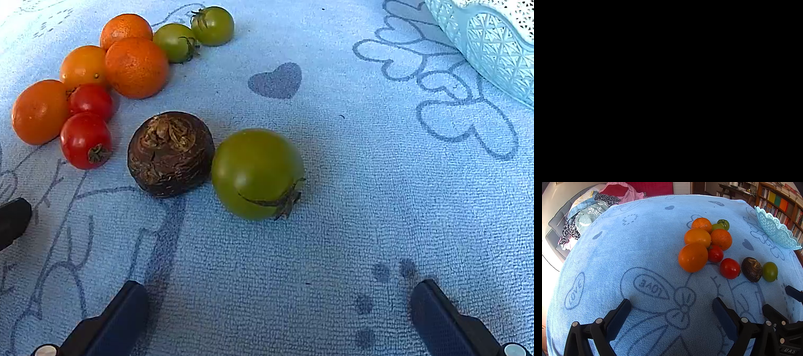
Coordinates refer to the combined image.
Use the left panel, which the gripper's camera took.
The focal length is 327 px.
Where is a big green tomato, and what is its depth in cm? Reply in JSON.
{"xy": [256, 174], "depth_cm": 11.2}
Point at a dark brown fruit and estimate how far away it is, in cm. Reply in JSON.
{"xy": [168, 154], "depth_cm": 12.6}
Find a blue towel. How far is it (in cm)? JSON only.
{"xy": [333, 217], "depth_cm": 12.9}
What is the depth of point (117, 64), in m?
0.153
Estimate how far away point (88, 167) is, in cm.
13.9
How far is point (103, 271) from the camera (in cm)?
11.7
